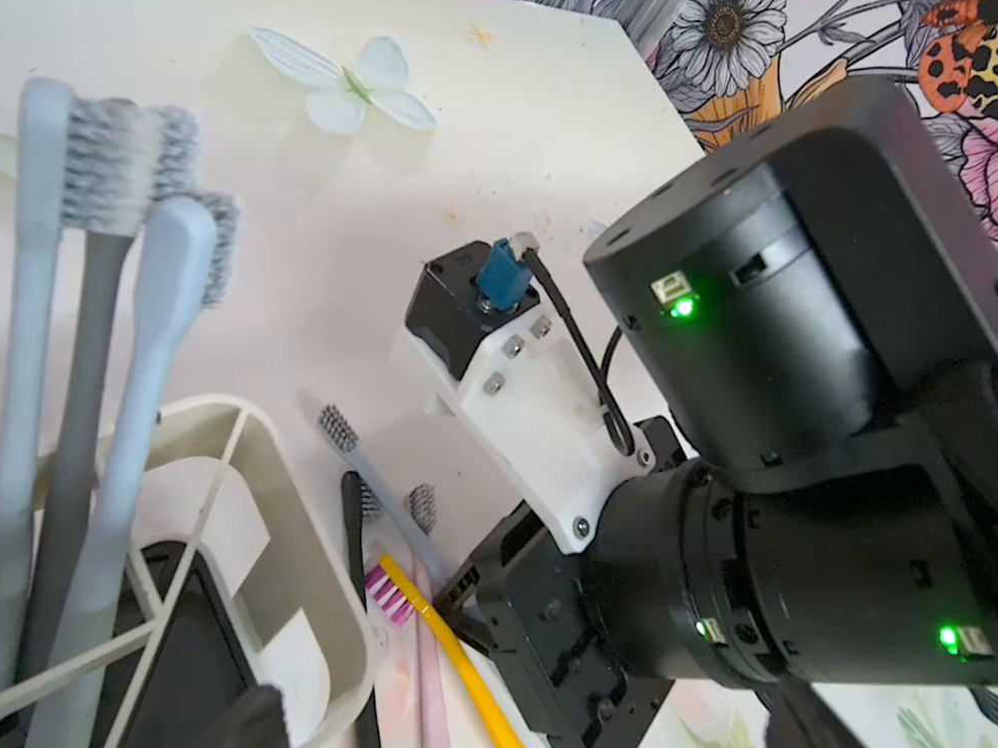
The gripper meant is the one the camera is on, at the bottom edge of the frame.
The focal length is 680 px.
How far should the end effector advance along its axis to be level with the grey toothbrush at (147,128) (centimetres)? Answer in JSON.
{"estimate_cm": 3.9}

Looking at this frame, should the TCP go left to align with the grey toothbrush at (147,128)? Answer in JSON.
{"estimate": true}

